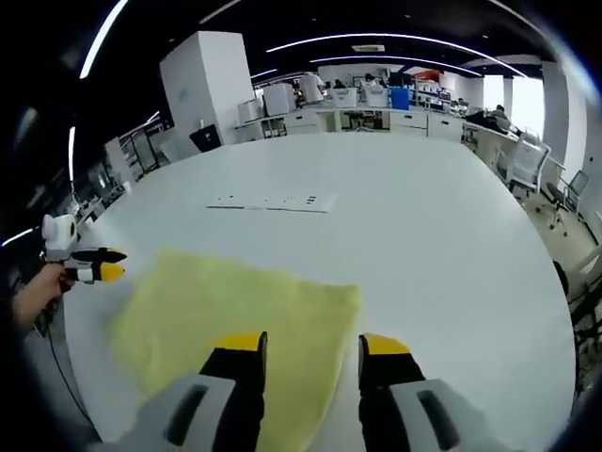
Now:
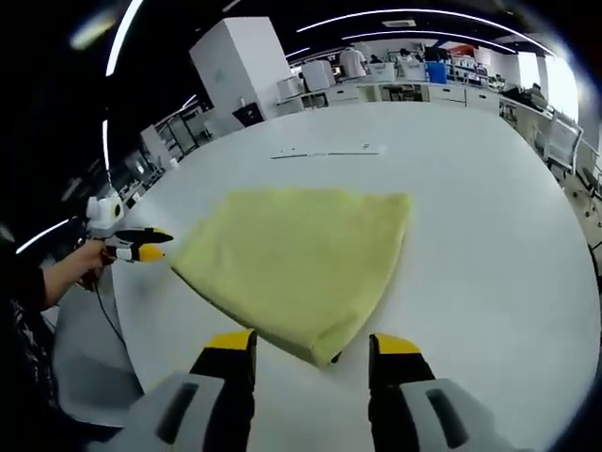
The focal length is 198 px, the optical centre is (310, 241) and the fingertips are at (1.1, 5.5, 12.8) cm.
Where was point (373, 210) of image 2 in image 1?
[314, 306]
